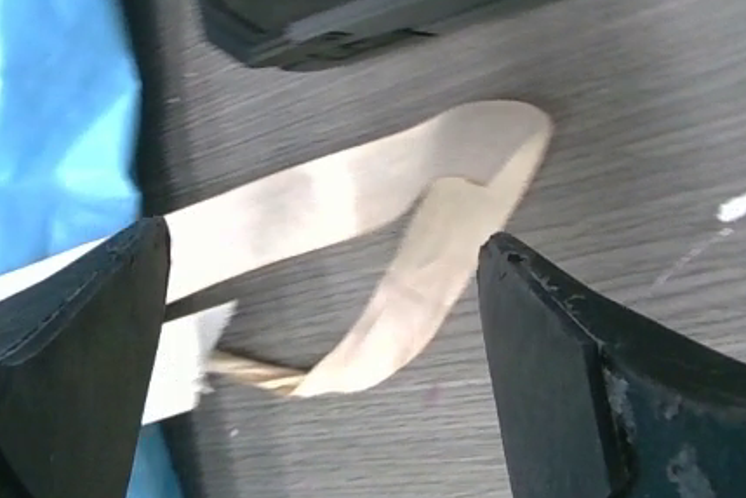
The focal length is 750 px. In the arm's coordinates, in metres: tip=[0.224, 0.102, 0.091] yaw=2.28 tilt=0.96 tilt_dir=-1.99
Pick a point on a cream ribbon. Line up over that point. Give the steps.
Cream ribbon: pixel (456, 166)
Where the gripper would land: (468, 209)
Offset right in the picture ≈ -0.004 m
Offset up in the picture ≈ 0.012 m
Picture right, in the arm's axes = (cos(yaw), sin(yaw)) = (cos(2.28), sin(2.28)) = (-0.651, 0.759)
Picture up, in the arm's axes = (-sin(yaw), cos(yaw)) = (-0.759, -0.651)
Move = offset right × picture right + offset up × picture up = -0.004 × (-0.651, 0.759) + 0.012 × (-0.759, -0.651) = (-0.007, -0.011) m
New position = tip + move = (0.224, 0.102) + (-0.007, -0.011) = (0.217, 0.091) m
Distance to move = √((-0.007)² + (-0.011)²) = 0.013 m
Lined up before moving (within 0.02 m)? 0.013 < 0.02, so yes
